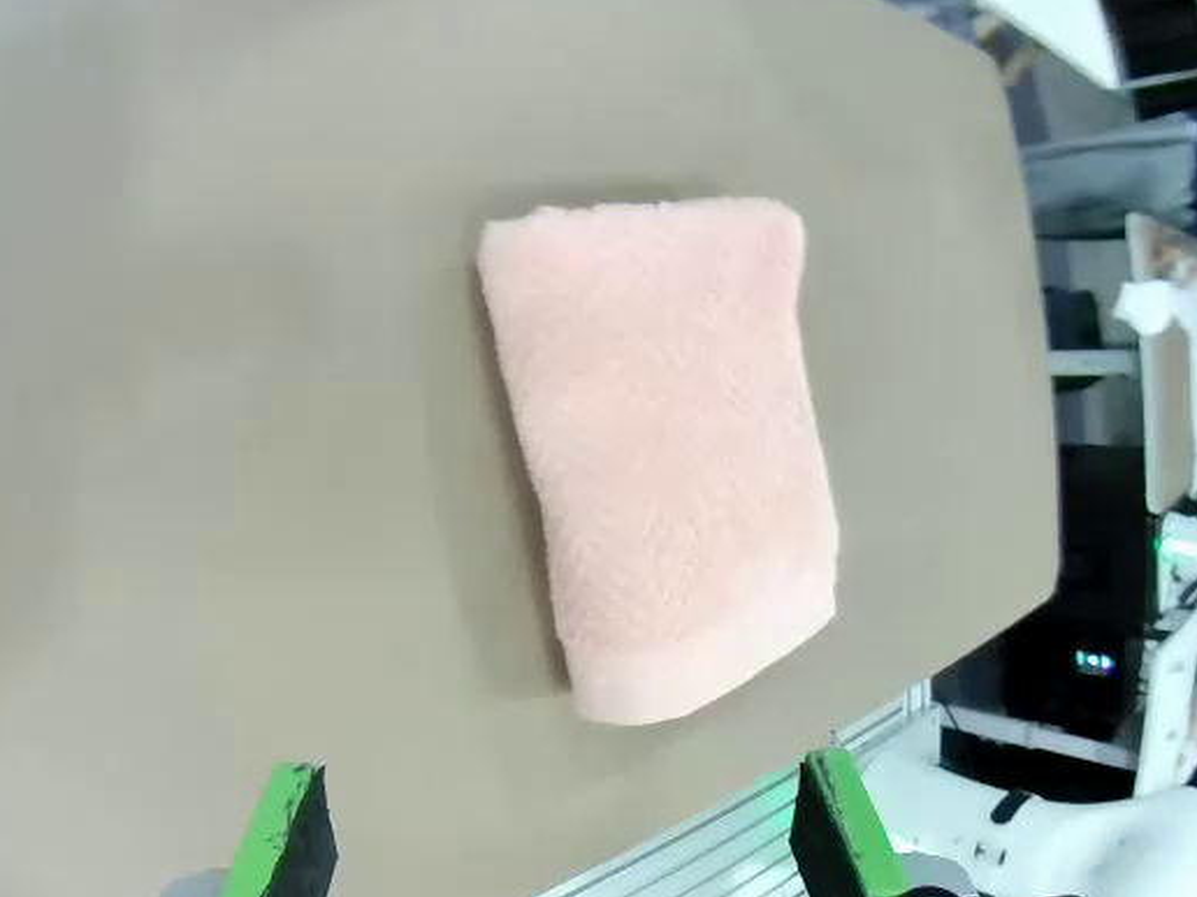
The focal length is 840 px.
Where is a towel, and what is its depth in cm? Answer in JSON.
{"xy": [643, 321], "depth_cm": 39.0}
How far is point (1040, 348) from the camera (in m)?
0.774
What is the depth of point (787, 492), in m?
0.452
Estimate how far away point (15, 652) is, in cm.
29.2
